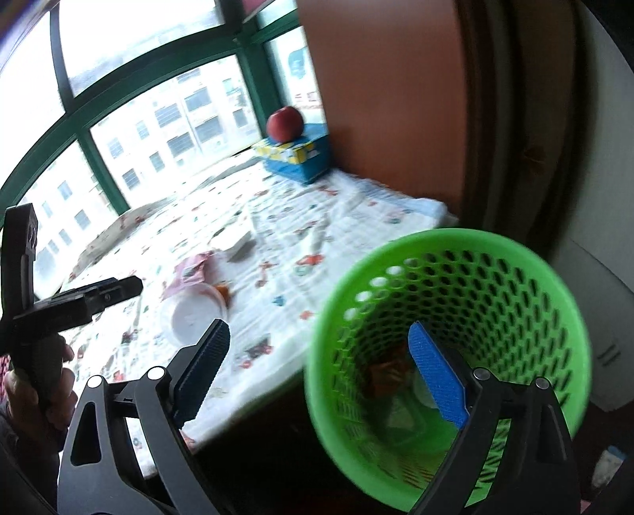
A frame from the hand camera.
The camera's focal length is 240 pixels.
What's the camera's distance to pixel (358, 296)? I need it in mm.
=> 247
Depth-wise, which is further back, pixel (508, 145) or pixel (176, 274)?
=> pixel (508, 145)
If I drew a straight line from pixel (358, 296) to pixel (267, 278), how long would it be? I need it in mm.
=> 144
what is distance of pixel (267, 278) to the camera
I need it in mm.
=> 337
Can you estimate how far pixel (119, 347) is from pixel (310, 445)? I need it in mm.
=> 372
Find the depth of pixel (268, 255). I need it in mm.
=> 376
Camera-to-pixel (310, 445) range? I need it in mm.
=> 320
